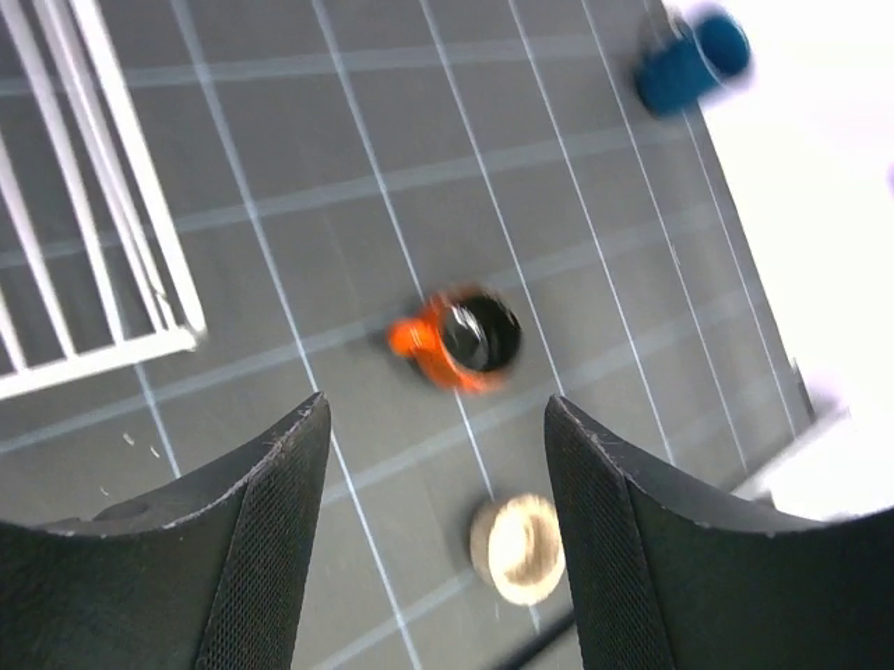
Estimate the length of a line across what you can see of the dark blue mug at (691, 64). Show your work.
True size: about 6.8 cm
Edge pixels: (673, 37), (709, 91)
Apparent size = sqrt((709 - 673)^2 + (91 - 37)^2) = 65 px
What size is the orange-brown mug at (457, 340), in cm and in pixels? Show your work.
True size: about 8.2 cm
Edge pixels: (429, 377), (493, 294)
Apparent size = sqrt((493 - 429)^2 + (377 - 294)^2) = 105 px
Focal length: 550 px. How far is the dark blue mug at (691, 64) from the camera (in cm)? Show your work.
Distance from the camera = focal length * true size / apparent size = 550 * 6.8 / 65 = 57.5 cm
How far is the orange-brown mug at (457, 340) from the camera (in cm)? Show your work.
Distance from the camera = focal length * true size / apparent size = 550 * 8.2 / 105 = 43.0 cm
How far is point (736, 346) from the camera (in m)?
0.636
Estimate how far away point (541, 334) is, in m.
0.509
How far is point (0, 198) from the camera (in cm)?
33.5
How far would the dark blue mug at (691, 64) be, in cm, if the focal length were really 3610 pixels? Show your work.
Distance from the camera = focal length * true size / apparent size = 3610 * 6.8 / 65 = 377.7 cm
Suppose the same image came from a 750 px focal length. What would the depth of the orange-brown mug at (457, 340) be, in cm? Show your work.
Distance from the camera = focal length * true size / apparent size = 750 * 8.2 / 105 = 58.6 cm
